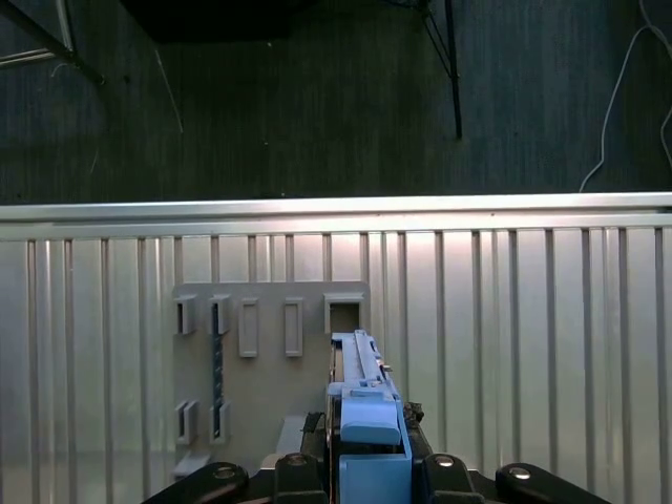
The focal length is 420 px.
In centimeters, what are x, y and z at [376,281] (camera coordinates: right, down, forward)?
(4.3, 2.7, 44.2)

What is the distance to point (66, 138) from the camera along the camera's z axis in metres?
1.263

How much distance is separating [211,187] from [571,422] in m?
1.104

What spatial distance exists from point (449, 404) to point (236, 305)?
0.249 m

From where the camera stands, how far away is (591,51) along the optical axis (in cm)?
127.1

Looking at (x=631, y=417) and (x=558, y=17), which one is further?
(x=558, y=17)

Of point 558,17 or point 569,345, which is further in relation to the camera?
point 558,17

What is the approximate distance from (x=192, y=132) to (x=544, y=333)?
115.1 cm

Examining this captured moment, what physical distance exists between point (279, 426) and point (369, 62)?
114.3 centimetres

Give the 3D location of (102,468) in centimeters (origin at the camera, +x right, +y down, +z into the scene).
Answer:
(-25.0, 22.7, 43.9)

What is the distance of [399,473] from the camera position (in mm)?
116

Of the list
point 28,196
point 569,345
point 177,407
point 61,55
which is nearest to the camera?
point 177,407

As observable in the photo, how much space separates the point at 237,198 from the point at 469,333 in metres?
0.965

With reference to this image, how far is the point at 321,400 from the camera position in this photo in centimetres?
43.2

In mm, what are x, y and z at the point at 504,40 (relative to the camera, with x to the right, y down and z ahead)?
(517, -665, 1264)

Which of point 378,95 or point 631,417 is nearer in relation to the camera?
point 631,417

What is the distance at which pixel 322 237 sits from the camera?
0.442m

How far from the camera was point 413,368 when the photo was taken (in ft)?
1.450

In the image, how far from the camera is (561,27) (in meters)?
1.269

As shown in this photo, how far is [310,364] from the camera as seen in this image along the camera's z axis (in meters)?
0.431

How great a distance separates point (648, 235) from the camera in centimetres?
44.2

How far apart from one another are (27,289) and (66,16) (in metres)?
1.088

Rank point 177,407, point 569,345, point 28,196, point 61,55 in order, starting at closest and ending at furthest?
point 177,407
point 569,345
point 61,55
point 28,196
